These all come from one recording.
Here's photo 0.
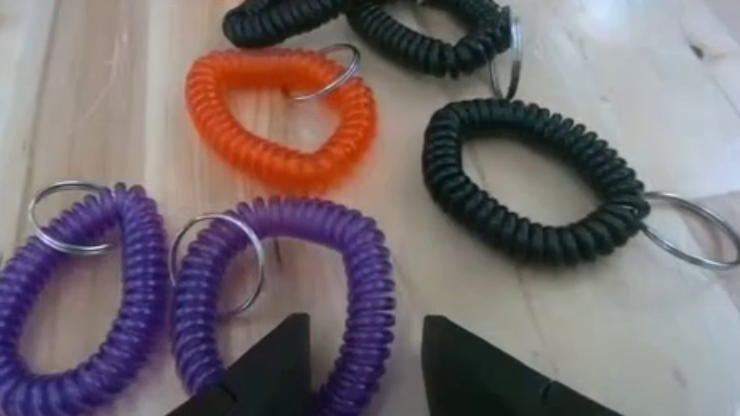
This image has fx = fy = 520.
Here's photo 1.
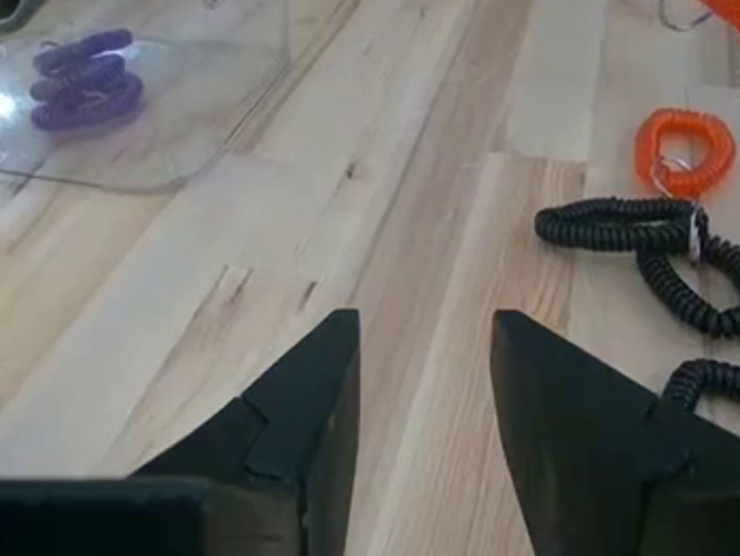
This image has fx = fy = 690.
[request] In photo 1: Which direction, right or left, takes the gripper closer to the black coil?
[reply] Right.
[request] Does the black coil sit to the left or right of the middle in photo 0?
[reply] Right.
